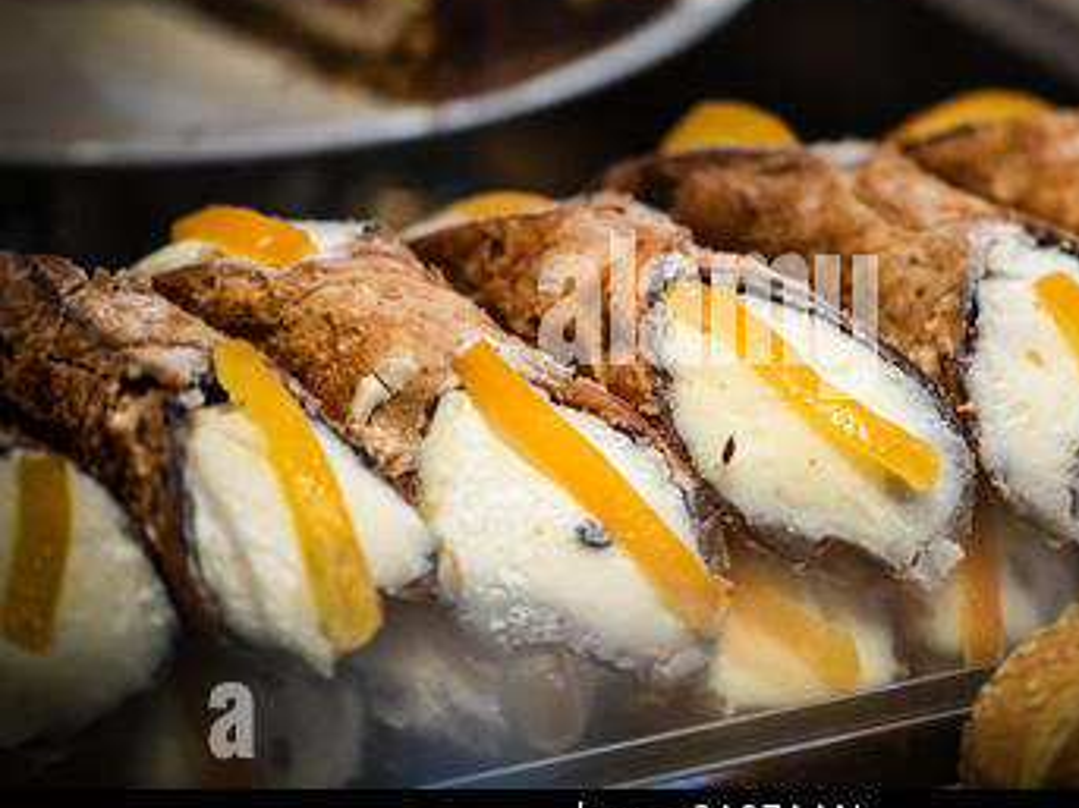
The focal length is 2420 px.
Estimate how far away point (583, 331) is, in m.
0.439
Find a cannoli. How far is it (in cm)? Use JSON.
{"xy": [976, 319], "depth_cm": 45.4}
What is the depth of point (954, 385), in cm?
44.6
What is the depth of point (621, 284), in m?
0.442
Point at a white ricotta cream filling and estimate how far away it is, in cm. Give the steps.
Location: (810, 454)
Edges: (649, 325), (957, 548)
Apparent span = sqrt((957 - 649)**2 + (548 - 325)**2) = 380 px
Real span ~ 6.7 cm
Depth = focal length * real span / apparent span = 2420 * 6.7 / 380 = 42.7 cm
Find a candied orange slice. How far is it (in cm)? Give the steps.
Location: (306, 498)
Edges: (240, 341), (366, 639)
Apparent span = sqrt((366 - 240)**2 + (639 - 341)**2) = 324 px
Real span ~ 5.3 cm
Depth = focal length * real span / apparent span = 2420 * 5.3 / 324 = 39.6 cm
